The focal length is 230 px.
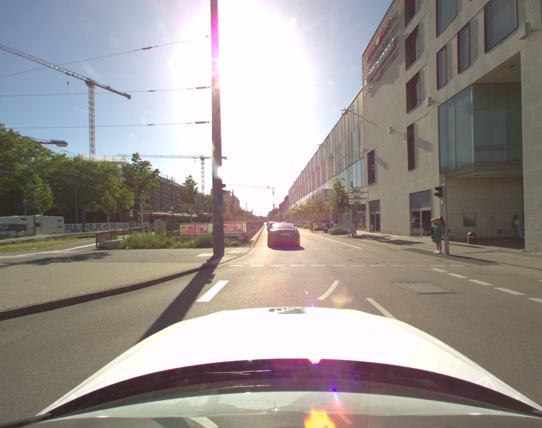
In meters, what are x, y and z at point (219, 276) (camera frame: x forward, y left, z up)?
(6.31, 1.40, -1.71)

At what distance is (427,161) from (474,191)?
11.9ft

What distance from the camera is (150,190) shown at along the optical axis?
16.2 metres

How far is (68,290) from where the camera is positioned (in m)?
4.95

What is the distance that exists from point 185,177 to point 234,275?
2178 centimetres

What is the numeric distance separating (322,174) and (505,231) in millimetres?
35293

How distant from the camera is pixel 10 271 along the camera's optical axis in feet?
22.6

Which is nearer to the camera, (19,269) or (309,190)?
(19,269)

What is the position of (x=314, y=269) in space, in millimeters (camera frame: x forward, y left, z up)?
(6921, -1374, -1706)

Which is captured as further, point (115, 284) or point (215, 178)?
point (215, 178)

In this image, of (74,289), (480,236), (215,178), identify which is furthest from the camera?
(480,236)

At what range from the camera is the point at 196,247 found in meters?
13.8

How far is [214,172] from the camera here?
10159 mm

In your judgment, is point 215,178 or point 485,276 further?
point 215,178

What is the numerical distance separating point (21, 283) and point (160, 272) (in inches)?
113

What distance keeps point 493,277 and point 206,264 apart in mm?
8348

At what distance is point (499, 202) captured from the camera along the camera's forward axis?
14.8 metres

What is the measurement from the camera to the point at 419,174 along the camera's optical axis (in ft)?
55.6

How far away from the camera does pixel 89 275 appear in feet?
20.4

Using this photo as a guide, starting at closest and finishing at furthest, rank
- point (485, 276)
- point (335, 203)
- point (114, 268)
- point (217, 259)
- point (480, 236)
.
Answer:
point (485, 276), point (114, 268), point (217, 259), point (480, 236), point (335, 203)

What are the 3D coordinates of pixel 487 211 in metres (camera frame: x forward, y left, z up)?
(14.81, -14.95, 0.17)

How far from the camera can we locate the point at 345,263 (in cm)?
801

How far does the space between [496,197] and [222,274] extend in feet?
62.8
